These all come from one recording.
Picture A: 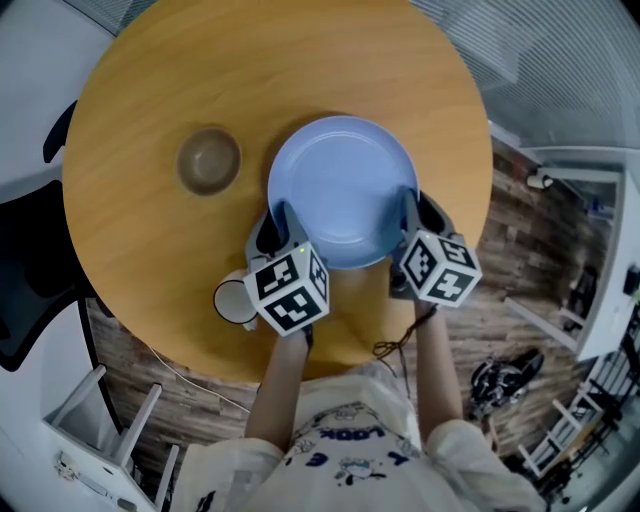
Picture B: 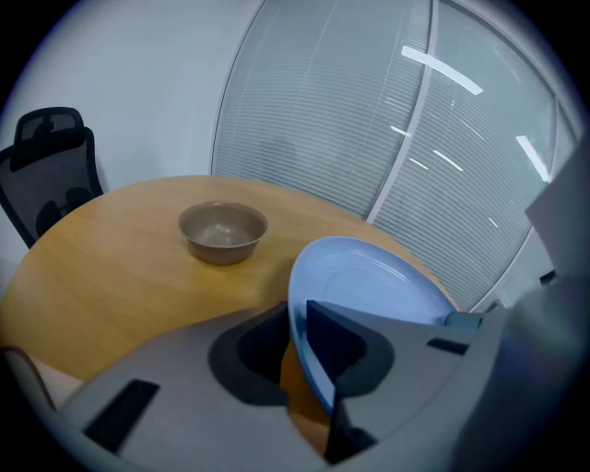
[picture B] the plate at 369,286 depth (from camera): 6.9 inches
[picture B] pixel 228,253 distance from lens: 5.9 inches
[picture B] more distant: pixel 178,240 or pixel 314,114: Pixel 314,114
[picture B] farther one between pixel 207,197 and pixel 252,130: Pixel 252,130
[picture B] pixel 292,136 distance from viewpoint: 23.4 inches
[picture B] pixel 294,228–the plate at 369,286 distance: 7.8 inches
